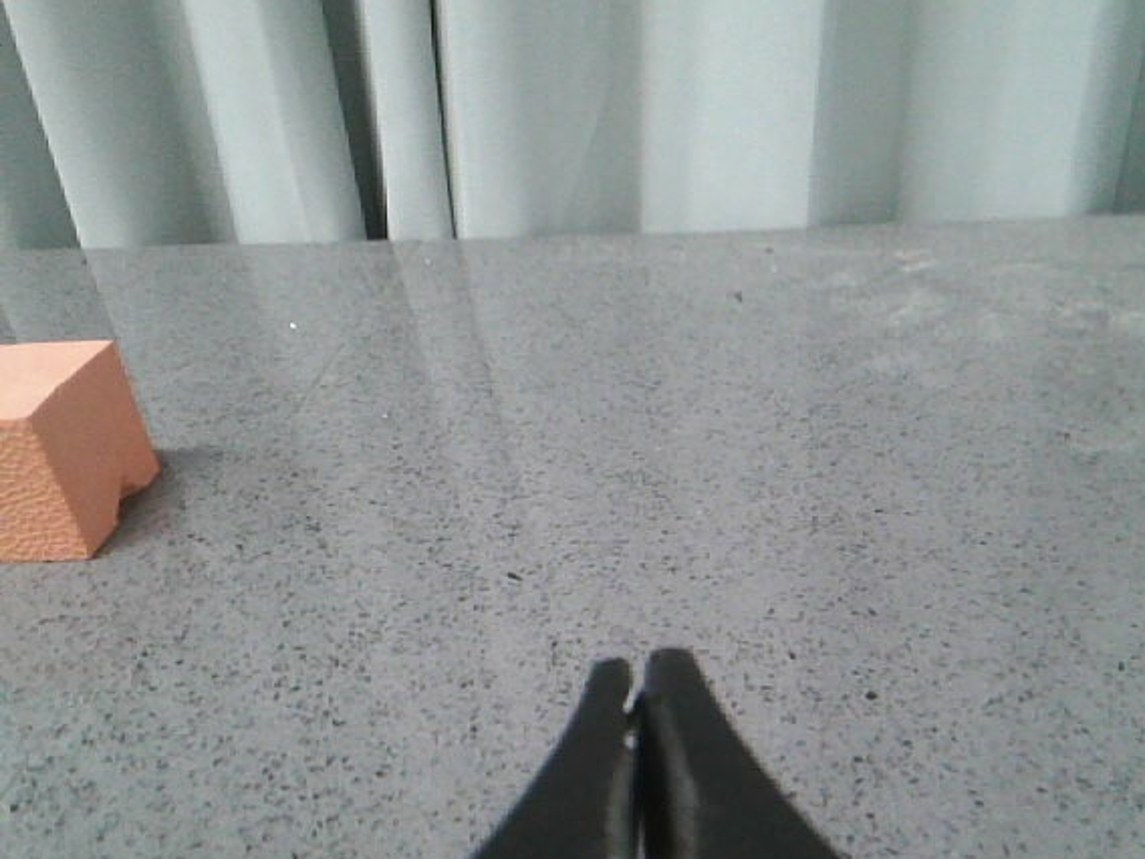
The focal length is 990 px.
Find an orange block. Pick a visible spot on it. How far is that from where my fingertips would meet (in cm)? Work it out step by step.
Where the fingertips would meet: at (663, 731), depth ≈ 11.7 cm
Orange block: at (77, 452), depth ≈ 35.7 cm
Ahead = object depth - fingertip depth = 35.7 - 11.7 = 24.0 cm
Right of the fingertips ≈ -20.3 cm
Down from the fingertips ≈ -3.4 cm
Straight-line distance = √(ahead² + right² + down²) = √(24.0² + (-20.3)² + (-3.4)²) = 31.6 cm
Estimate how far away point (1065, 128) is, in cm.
60.0
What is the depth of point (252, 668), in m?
0.307
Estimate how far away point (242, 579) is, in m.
0.346
